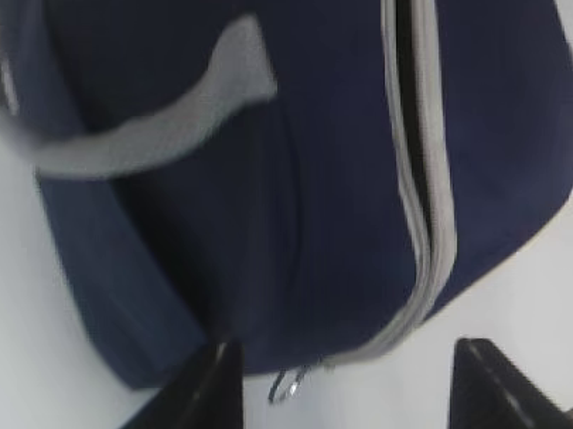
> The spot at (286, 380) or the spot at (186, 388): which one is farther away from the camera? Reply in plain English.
It's the spot at (286, 380).
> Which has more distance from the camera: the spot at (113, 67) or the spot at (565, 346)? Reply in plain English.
The farther one is the spot at (565, 346).
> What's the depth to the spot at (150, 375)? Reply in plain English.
Its depth is about 0.310 m.
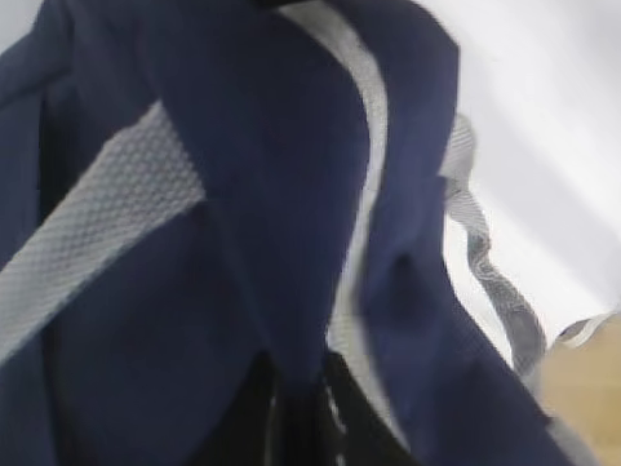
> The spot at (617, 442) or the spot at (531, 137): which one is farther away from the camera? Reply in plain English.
It's the spot at (617, 442).
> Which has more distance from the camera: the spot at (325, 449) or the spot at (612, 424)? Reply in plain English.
The farther one is the spot at (612, 424).
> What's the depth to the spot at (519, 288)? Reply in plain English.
Its depth is about 0.433 m.
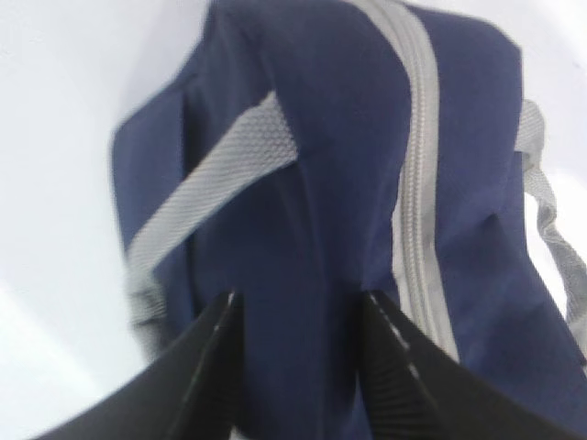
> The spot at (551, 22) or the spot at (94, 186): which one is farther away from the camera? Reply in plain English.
It's the spot at (551, 22).
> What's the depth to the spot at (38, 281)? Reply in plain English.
Its depth is about 0.283 m.
